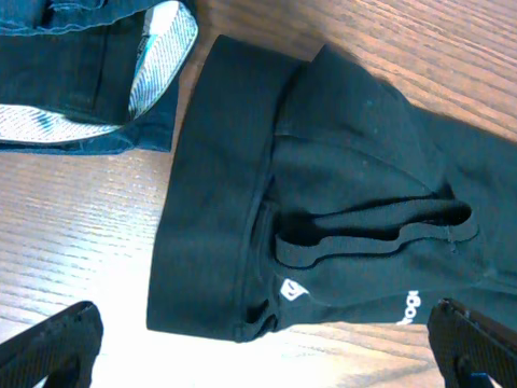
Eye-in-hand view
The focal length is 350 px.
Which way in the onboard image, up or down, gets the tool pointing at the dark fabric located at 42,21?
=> up
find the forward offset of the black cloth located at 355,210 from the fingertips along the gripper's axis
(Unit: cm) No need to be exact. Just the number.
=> 17
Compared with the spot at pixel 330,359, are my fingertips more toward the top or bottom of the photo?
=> top
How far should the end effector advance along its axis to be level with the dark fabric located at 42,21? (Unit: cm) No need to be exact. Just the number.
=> 12
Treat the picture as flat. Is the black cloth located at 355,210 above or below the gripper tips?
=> above
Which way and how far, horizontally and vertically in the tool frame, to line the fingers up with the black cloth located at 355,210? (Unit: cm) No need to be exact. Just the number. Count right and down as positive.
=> [+7, +6]
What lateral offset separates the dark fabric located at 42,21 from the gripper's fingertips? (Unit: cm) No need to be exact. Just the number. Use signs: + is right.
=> -11
